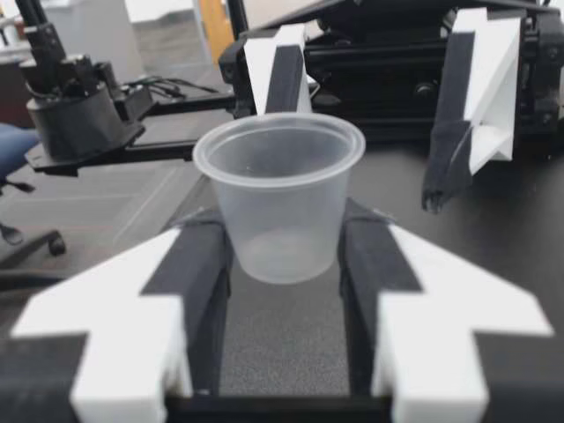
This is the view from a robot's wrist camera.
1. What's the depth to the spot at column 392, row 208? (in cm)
Estimated at 50.6 centimeters.
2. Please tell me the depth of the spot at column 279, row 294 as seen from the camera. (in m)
Somewhere near 0.422 meters.
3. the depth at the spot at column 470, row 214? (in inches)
18.6 inches.
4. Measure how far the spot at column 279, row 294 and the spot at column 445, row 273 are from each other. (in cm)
About 34.9 centimeters.
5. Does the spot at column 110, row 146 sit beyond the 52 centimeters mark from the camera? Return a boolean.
true
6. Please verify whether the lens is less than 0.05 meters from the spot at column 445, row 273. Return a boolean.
false
